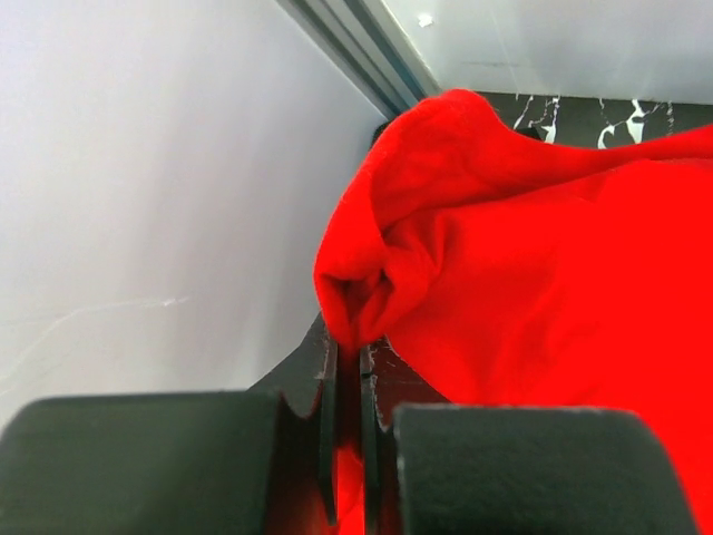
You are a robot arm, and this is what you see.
- Is pixel x=314, y=386 more remote from the camera than pixel x=158, y=148?
- Nope
- what is distance of pixel x=7, y=339 to the camera
Measure in centimetres.
- About 14.9 centimetres
- What's the front-to-back distance from pixel x=614, y=216 to pixel x=280, y=266, relative to the camera? Measure in centimetres.
- About 8.4 centimetres
- how far away is pixel x=326, y=140 from pixel x=7, y=339
Measure in centimetres.
- About 19.3 centimetres
